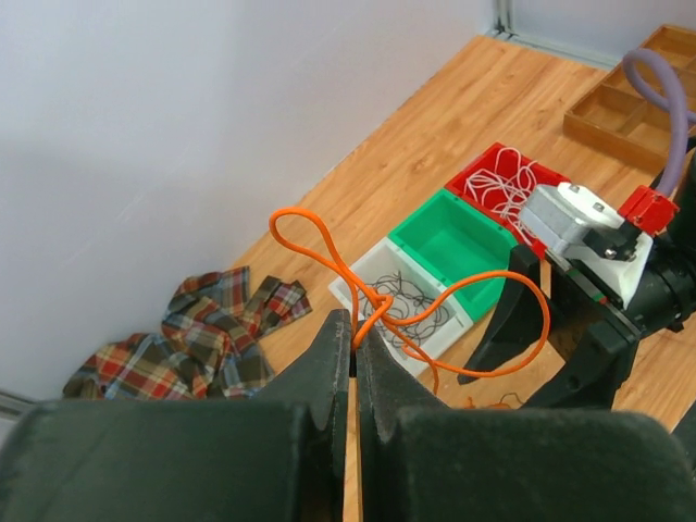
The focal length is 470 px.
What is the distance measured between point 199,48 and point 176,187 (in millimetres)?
212

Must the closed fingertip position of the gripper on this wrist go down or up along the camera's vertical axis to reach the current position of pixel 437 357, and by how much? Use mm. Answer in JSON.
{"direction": "down", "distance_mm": 114}

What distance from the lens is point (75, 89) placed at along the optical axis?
592mm

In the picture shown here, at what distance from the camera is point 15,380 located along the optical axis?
2.407 ft

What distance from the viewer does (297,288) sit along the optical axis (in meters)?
0.815

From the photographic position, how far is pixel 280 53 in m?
0.753

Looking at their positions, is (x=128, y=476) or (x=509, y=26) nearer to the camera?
(x=128, y=476)

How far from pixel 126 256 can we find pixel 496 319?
2.043 ft

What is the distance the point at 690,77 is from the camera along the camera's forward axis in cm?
74.4

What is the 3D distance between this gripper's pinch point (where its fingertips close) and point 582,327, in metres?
0.205

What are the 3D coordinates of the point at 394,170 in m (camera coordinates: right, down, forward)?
(0.089, -0.174, 0.903)

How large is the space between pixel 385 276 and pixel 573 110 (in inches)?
16.99

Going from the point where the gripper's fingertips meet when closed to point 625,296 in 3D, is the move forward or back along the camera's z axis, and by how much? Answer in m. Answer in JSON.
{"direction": "forward", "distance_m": 0.113}

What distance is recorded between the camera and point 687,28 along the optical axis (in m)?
0.789

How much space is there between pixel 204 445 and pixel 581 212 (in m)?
0.251

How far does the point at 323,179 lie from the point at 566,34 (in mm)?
594

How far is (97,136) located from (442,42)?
0.699 m

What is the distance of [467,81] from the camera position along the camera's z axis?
0.967 metres

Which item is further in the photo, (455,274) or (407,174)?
(407,174)

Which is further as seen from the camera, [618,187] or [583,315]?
[618,187]

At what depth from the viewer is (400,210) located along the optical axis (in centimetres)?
84.5

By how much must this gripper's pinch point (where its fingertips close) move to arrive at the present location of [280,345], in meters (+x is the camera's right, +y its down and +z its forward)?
(-0.114, 0.119, 0.628)

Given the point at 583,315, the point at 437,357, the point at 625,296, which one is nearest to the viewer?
the point at 625,296

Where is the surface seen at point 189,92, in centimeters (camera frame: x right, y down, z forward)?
(-23.1, -24.5, 68.9)

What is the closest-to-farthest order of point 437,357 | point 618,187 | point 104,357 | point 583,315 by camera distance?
1. point 583,315
2. point 437,357
3. point 618,187
4. point 104,357

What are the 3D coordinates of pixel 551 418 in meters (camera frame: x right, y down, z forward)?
(0.015, 0.012, 0.034)

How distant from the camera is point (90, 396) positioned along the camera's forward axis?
0.769 m
